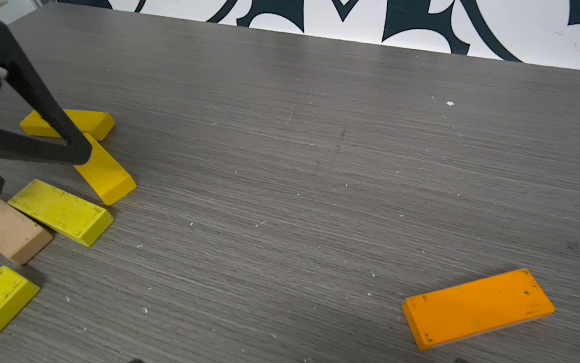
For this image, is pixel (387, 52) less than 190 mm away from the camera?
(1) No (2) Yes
(1) No
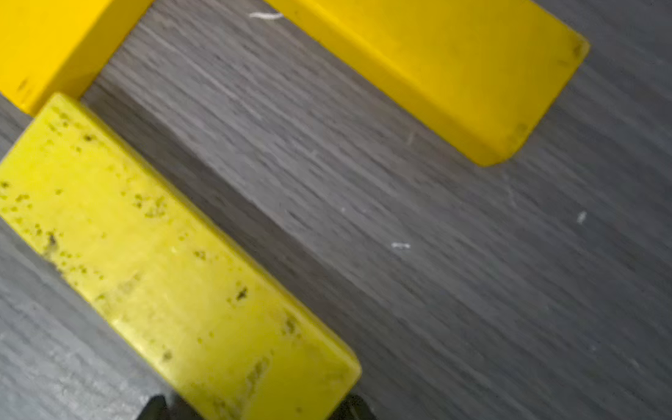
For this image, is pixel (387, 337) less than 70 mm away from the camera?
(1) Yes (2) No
(2) No
